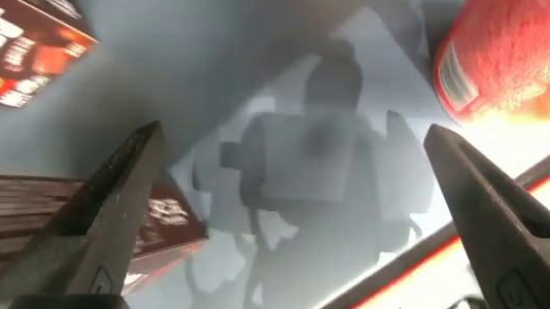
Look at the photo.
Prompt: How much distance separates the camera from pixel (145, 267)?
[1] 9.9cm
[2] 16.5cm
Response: 2

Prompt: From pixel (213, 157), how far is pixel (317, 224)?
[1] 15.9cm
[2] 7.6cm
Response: 2

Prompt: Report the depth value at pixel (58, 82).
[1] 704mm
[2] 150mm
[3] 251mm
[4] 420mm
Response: 3

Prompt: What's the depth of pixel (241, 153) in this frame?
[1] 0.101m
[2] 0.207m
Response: 2

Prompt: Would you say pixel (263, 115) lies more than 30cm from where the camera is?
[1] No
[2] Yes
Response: 1

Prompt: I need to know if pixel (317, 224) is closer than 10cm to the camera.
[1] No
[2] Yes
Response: 1

